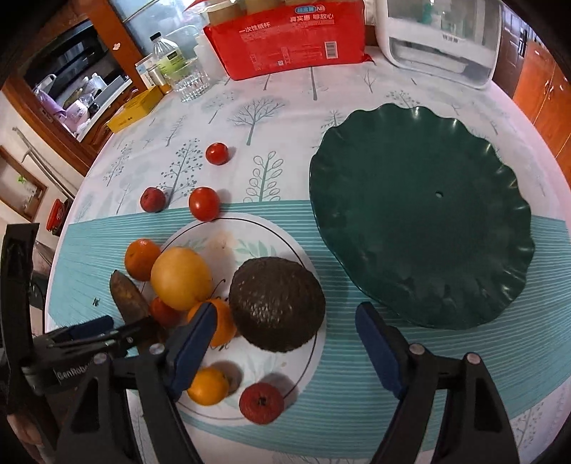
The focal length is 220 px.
(1) Out of pixel (268, 383) and pixel (387, 156), which is closer in?
Solution: pixel (268, 383)
(2) Is pixel (202, 124) more remote from the camera than pixel (360, 237)? Answer yes or no.
Solution: Yes.
(3) Compute the norm of the vector from pixel (387, 156) to pixel (202, 124). Report lengths in cm.
Solution: 28.8
(4) What's the as-the-crow-flies distance from pixel (268, 383) to pixel (214, 145)? Report lengths in cm.
Solution: 25.1
(5) Depth to pixel (390, 376), please. Report lengths in cm.
Solution: 6.3
